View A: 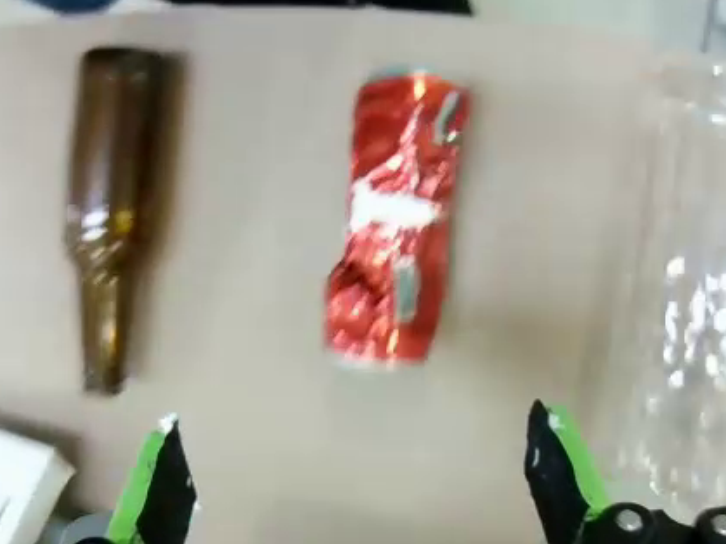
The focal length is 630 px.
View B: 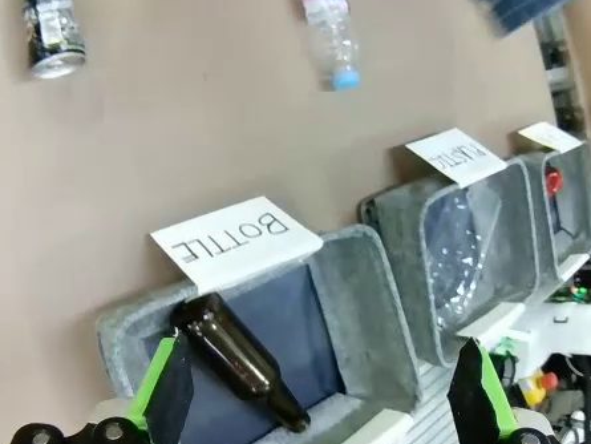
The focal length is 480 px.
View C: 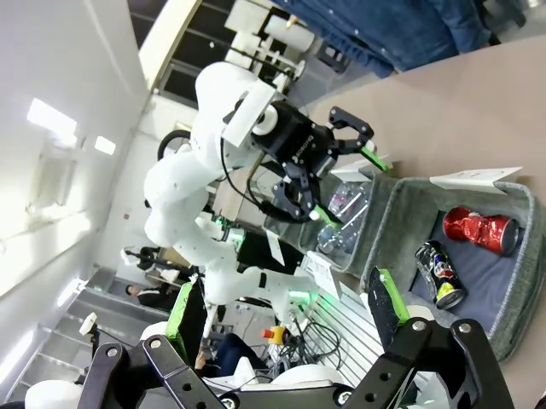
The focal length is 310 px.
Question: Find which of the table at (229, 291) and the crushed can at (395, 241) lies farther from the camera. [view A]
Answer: table

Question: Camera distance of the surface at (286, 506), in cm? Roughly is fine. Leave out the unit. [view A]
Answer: 35

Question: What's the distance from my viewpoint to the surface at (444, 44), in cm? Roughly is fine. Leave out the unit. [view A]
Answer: 31

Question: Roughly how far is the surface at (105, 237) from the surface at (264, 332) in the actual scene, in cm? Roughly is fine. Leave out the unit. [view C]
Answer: 531

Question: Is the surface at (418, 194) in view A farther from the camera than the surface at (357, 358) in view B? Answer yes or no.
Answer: No.

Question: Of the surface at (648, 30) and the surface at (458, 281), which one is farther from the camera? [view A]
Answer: surface at (648, 30)

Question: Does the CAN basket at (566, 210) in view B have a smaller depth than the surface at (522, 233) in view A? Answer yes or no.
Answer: No.

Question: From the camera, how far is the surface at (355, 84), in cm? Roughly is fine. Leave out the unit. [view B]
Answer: 56

